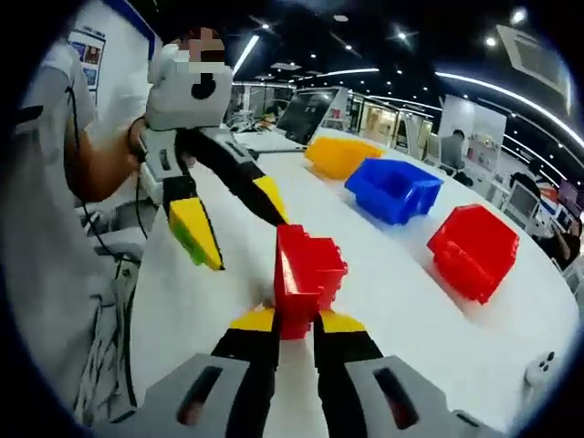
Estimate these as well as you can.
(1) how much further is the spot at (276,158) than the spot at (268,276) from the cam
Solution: 340 mm.
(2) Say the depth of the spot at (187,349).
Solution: 104 mm.
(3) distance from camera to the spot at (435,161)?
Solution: 2110 mm.
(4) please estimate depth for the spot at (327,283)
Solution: 112 mm.
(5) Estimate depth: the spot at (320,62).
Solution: 3818 mm.
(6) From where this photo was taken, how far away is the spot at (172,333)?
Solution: 111 mm.
